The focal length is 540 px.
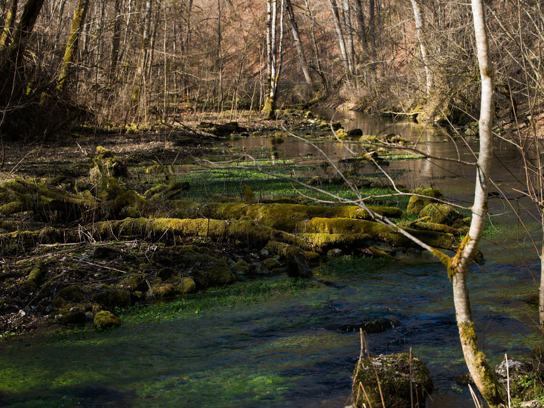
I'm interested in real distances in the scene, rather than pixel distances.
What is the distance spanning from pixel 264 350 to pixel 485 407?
198cm

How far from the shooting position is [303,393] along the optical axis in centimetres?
417

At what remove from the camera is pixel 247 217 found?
8.41m

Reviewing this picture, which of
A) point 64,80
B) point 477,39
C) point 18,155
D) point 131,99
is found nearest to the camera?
point 477,39

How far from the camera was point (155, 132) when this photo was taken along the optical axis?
23030mm

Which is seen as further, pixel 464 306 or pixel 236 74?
pixel 236 74

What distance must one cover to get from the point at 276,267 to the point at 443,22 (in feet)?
52.1

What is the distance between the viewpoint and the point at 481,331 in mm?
5089

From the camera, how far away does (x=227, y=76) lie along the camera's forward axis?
116 ft

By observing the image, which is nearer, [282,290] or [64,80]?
[282,290]

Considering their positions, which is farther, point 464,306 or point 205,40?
point 205,40

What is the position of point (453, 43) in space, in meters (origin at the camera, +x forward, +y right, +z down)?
(17.11, 5.71, -5.05)

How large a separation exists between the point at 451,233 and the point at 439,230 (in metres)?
0.18

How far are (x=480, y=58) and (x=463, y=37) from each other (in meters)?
18.7

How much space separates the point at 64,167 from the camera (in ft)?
43.9

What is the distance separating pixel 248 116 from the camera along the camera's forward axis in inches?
1214

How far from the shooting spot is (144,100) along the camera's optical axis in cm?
2455

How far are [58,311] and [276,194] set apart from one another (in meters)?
5.91

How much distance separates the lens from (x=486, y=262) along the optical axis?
729cm

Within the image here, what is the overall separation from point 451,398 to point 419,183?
8.86m

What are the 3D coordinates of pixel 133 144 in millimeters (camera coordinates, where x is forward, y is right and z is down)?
(19373, -4996, -2159)

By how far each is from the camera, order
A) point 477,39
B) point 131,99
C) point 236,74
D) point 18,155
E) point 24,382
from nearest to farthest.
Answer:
point 477,39 < point 24,382 < point 18,155 < point 131,99 < point 236,74

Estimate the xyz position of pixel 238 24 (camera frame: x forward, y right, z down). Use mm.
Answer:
(55990, -3442, -18672)
